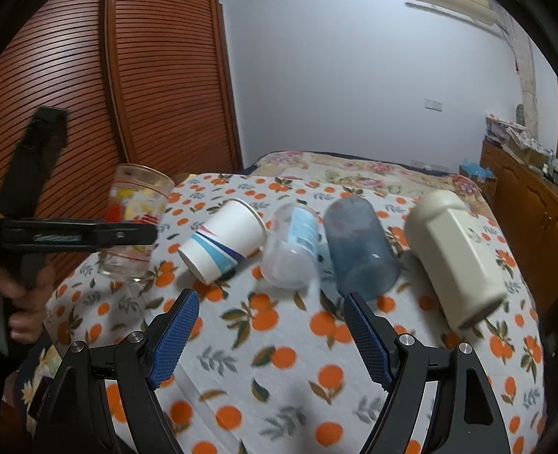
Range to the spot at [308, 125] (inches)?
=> About 81 in.
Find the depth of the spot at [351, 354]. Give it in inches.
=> Close to 6 in.
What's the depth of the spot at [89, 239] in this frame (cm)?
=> Its depth is about 11 cm.
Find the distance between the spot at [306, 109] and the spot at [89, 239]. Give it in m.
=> Roughly 2.23 m in a straight line.
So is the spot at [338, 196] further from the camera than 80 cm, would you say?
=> No
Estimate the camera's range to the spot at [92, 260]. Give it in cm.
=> Estimated at 28 cm.
